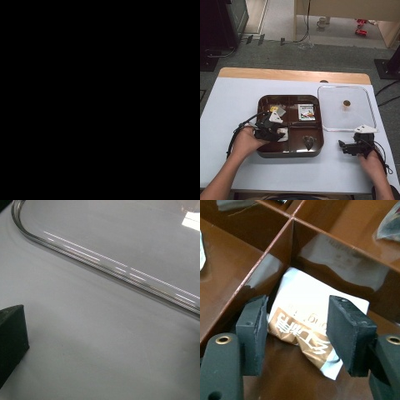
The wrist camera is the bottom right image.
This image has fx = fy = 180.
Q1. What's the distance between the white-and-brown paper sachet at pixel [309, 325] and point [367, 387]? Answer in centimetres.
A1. 5.2 cm

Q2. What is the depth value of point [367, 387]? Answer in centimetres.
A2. 11.4 cm

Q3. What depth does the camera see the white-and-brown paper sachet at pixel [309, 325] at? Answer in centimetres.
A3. 11.0 cm

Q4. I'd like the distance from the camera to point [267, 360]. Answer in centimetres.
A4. 11.4 cm

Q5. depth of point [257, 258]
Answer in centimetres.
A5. 13.4 cm

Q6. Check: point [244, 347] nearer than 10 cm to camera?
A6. yep

